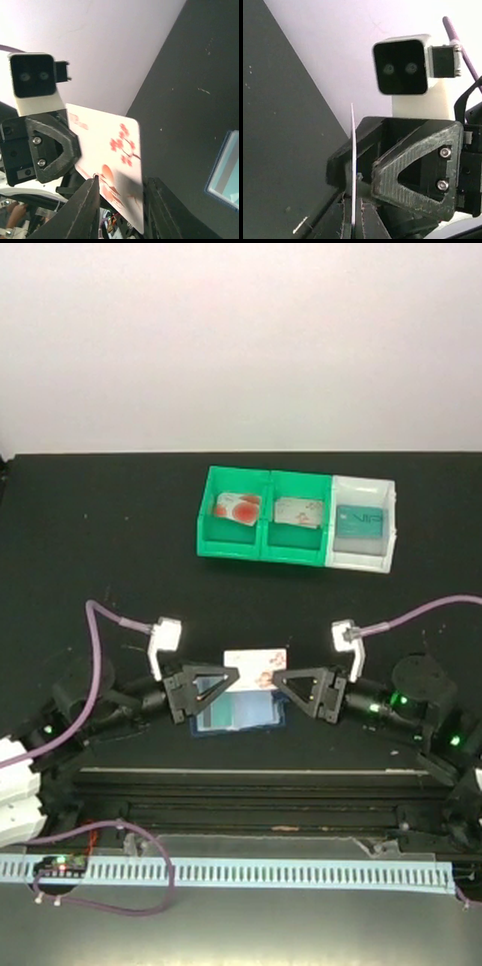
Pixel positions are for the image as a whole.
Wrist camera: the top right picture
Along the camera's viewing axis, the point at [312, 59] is 30.1 in out.
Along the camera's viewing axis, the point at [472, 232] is 28.9 in out.
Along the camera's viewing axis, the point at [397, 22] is 27.4 in out.
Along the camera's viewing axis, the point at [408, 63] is 8.2 in out.
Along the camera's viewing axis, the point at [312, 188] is 18.4 in out.
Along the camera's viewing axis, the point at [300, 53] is 30.2 in out.
